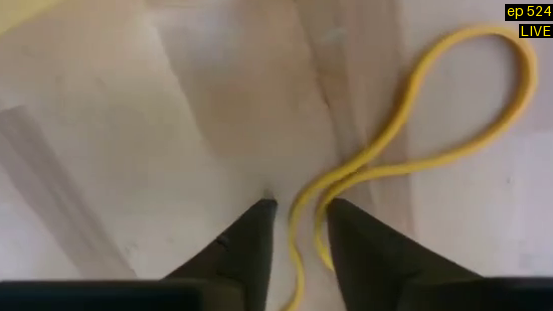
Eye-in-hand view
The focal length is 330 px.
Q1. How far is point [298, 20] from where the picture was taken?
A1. Its depth is about 6.8 cm.

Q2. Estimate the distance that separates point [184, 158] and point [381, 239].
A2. The distance is about 5.2 cm.

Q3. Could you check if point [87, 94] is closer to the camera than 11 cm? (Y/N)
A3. Y.

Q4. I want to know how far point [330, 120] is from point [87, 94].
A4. Approximately 5.6 cm.

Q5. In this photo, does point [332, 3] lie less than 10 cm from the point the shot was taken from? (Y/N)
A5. Y.

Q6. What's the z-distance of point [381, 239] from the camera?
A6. Roughly 7.6 cm.

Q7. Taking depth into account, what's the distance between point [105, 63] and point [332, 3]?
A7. About 5.0 cm.

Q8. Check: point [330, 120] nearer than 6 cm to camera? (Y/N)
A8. N.

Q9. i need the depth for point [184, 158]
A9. Close to 8.3 cm.

